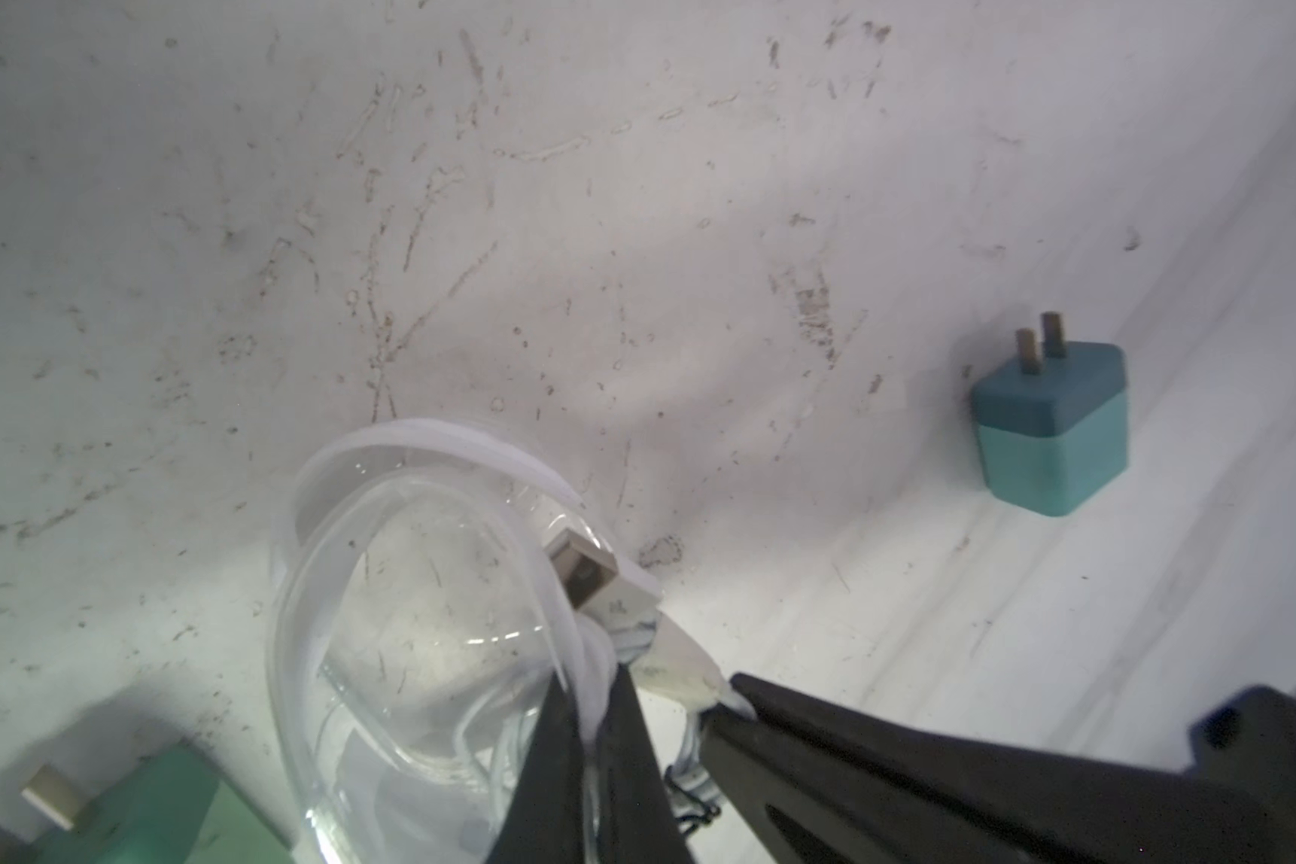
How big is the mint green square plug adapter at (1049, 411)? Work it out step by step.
True size ≈ 6.6 cm
Edges: (1046, 312), (1053, 515)
Apparent size = √((1053 - 1046)² + (515 - 312)²) = 203 px
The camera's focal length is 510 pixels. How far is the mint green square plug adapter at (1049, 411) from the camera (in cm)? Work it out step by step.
Depth = focal length · true size / apparent size = 510 · 6.6 / 203 = 16.6 cm
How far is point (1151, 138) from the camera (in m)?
0.197
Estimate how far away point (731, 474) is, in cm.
15.9
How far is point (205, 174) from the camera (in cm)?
10.7
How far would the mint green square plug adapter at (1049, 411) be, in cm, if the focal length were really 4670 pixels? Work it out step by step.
Depth = focal length · true size / apparent size = 4670 · 6.6 / 203 = 151.8 cm
